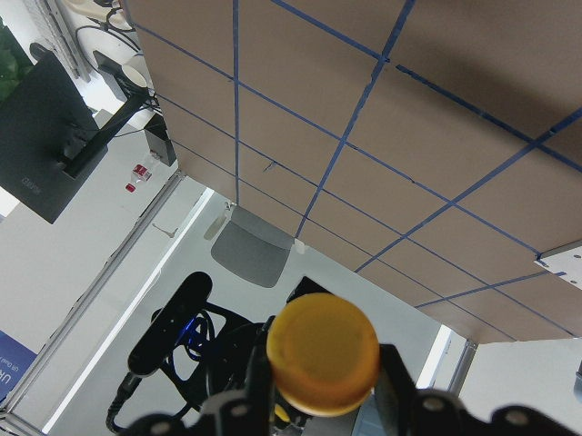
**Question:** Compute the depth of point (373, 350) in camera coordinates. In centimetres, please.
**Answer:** 13.7

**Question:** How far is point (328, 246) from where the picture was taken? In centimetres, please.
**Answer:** 138.0

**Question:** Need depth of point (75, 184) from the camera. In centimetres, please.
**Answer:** 130.7

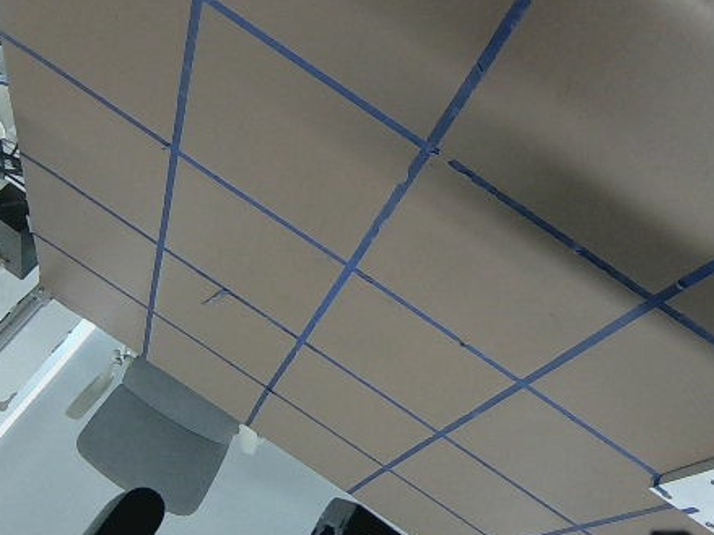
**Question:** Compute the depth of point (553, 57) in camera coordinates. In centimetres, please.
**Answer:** 52.1

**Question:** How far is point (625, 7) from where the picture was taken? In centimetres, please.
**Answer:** 47.0

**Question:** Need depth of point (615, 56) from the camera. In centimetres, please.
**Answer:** 49.7

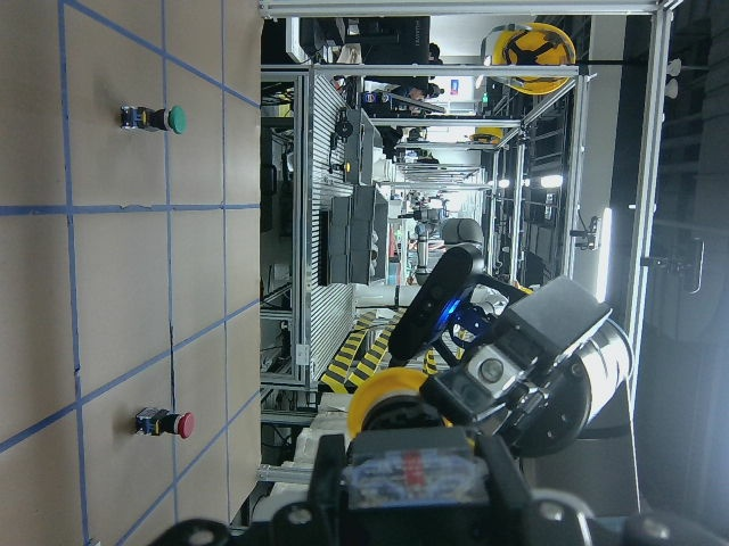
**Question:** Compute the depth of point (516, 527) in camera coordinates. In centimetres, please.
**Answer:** 11.1

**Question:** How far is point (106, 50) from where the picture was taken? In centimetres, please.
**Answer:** 67.3

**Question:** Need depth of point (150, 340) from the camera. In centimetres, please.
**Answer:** 82.3

